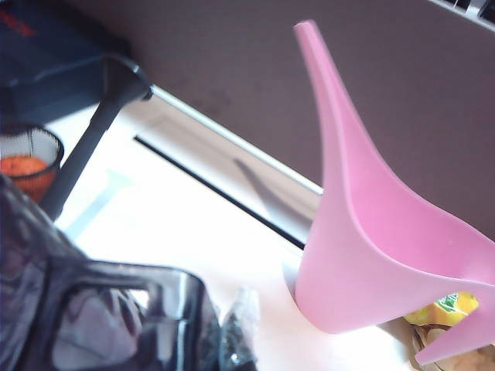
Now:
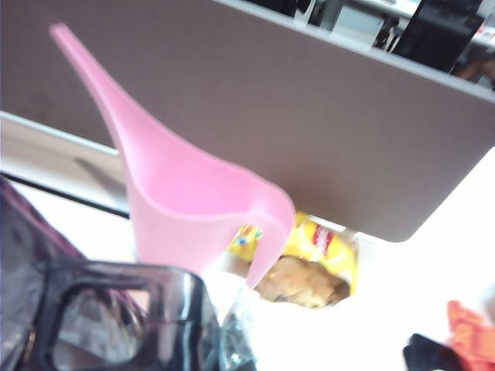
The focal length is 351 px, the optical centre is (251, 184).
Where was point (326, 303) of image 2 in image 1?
out of view
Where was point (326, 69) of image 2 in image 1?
out of view
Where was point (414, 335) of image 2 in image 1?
out of view
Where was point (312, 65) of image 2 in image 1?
out of view
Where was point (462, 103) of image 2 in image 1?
out of view
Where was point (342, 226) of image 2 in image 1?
out of view
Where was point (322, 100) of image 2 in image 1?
out of view
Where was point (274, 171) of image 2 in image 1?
hidden
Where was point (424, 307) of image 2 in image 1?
out of view
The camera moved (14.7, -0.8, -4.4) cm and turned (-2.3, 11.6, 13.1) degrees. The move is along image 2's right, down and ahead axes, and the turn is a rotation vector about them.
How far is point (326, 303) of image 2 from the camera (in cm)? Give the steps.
Same point in image 1: out of view, so can't triangulate
Estimated depth: about 56.3 cm
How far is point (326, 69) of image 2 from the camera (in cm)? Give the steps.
Same point in image 1: out of view, so can't triangulate
Estimated depth: about 51.1 cm
